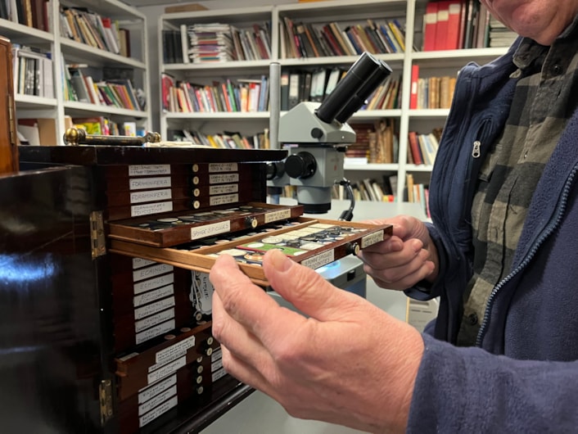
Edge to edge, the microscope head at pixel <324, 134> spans 13 centimeters.
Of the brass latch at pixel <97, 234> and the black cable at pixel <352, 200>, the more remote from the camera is the black cable.
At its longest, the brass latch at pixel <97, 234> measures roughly 5 centimeters.
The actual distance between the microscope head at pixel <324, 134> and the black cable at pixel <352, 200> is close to 19 centimeters.
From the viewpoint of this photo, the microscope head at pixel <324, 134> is 100 centimeters away.
